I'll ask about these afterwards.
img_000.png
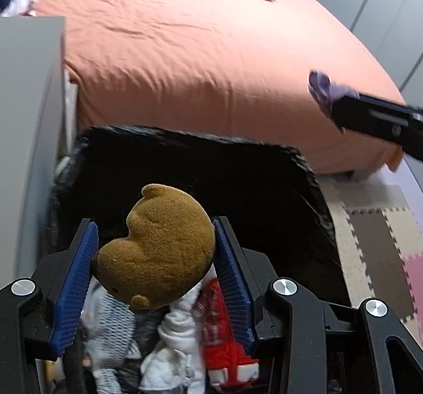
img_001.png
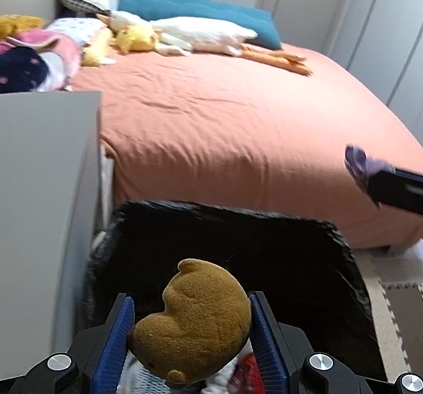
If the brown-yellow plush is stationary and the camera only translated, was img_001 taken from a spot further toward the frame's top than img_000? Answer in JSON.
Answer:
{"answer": "yes"}
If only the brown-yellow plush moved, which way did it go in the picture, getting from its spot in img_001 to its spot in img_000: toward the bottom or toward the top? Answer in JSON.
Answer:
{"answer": "toward the top"}
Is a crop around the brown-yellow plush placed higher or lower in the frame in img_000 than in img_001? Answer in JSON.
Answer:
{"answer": "higher"}
